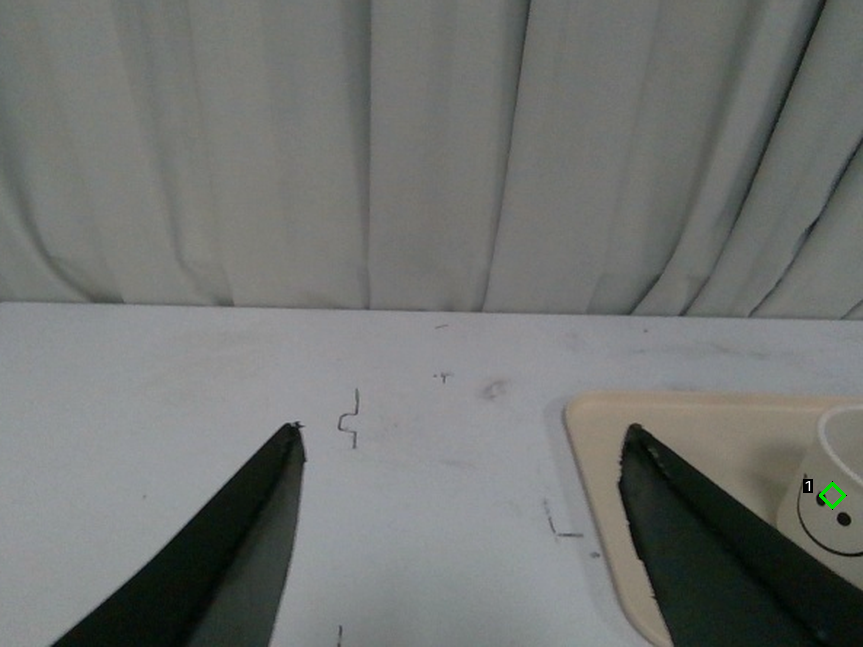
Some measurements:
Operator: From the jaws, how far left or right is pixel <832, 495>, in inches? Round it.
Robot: 9 inches to the right
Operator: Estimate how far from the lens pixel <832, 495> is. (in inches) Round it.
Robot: approximately 13 inches
